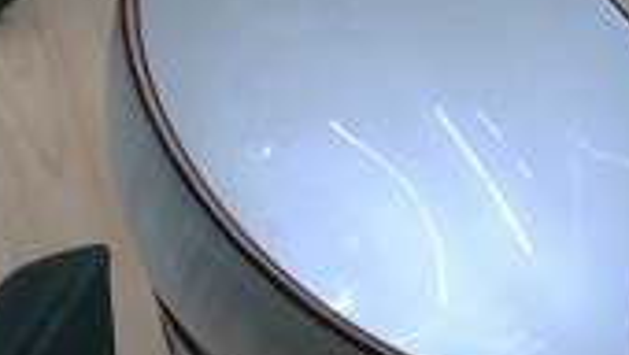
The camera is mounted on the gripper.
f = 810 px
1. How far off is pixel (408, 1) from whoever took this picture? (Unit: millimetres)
Maybe 178mm.
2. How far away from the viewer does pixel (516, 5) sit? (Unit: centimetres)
The camera is 17.8cm from pixel (516, 5).
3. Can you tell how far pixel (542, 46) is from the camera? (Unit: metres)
0.176m.
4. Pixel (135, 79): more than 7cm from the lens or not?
yes
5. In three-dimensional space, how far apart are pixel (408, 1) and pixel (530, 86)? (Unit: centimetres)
They're about 3.2cm apart.
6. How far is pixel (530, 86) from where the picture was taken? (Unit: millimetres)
175mm.
